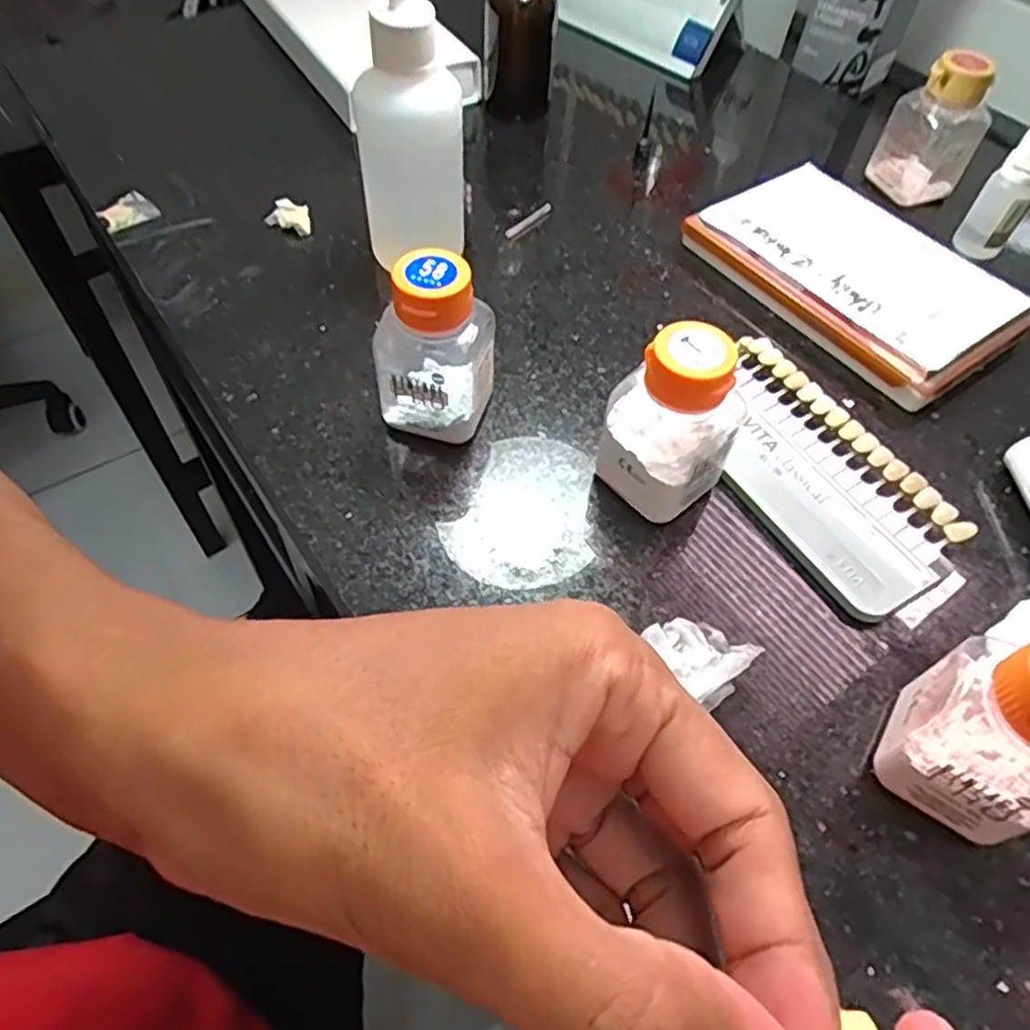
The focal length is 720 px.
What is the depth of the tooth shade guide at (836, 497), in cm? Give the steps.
Opposite edges: (737, 376), (962, 581)
Actual span: about 12.8 cm
Span in the image = sqrt((962 - 737)^2 + (581 - 376)^2) = 304 px
Distance from the camera = focal length * actual span / span in the image = 720 * 12.8 / 304 = 30.3 cm
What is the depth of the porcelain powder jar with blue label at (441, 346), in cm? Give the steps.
Opposite edges: (440, 247), (432, 439)
Actual span: about 7.7 cm
Span in the image = sqrt((440 - 432)^2 + (439 - 247)^2) = 192 px
Distance from the camera = focal length * actual span / span in the image = 720 * 7.7 / 192 = 28.9 cm
